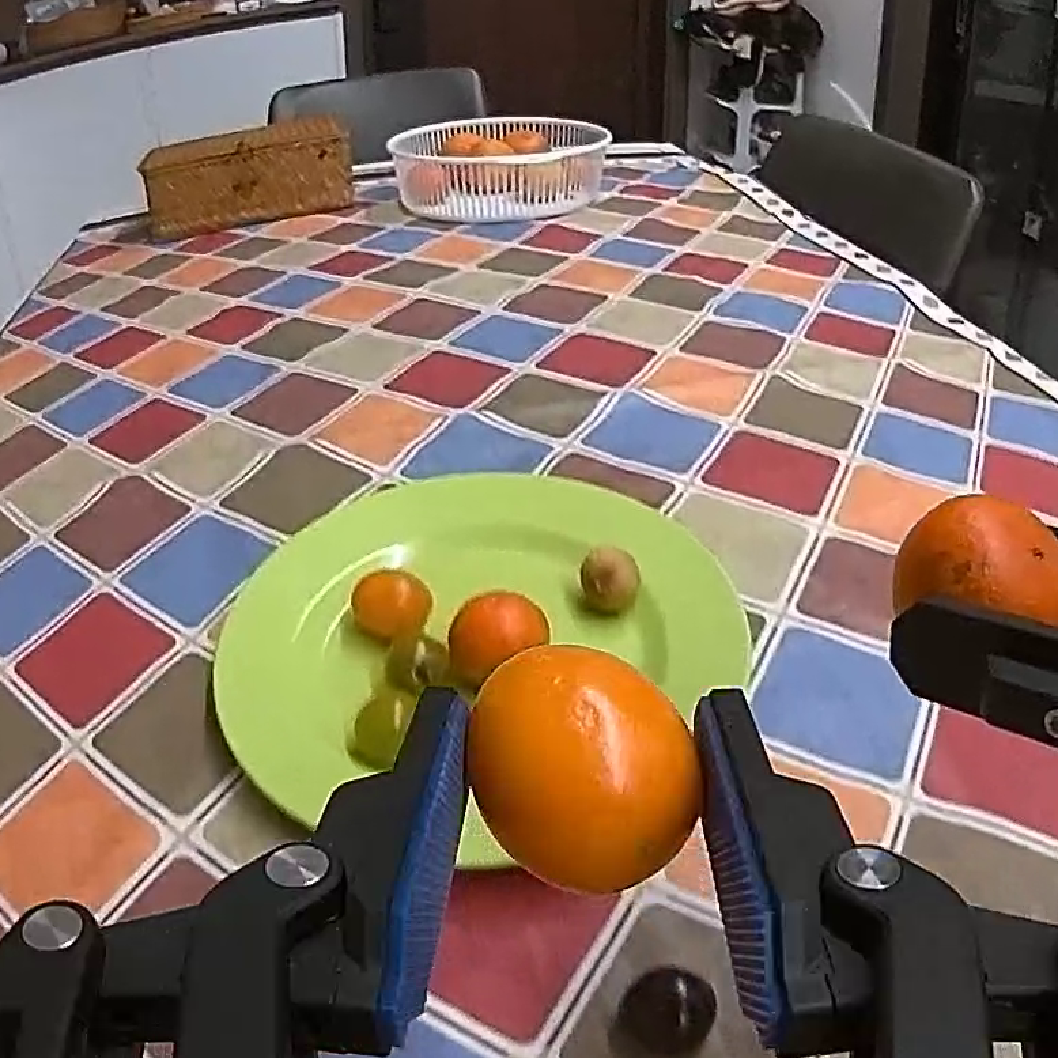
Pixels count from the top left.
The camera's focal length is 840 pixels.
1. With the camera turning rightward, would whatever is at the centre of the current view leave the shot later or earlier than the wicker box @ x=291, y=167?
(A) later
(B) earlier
A
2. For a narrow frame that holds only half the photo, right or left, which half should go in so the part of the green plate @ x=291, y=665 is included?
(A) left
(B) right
A
